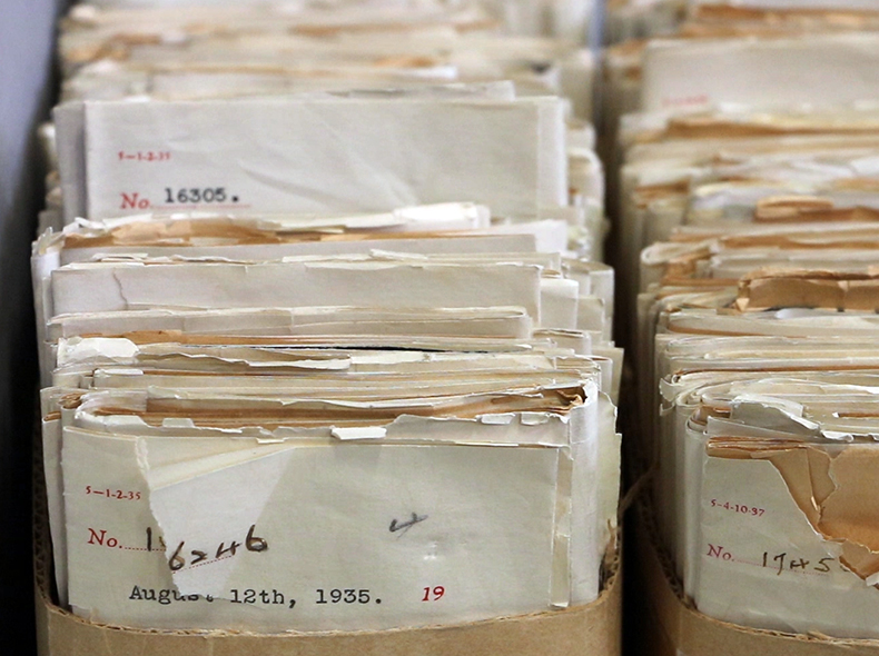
Prompt: Please report the distance between the lens and the bundle of paper near 351,454.
Response: Roughly 301 millimetres.

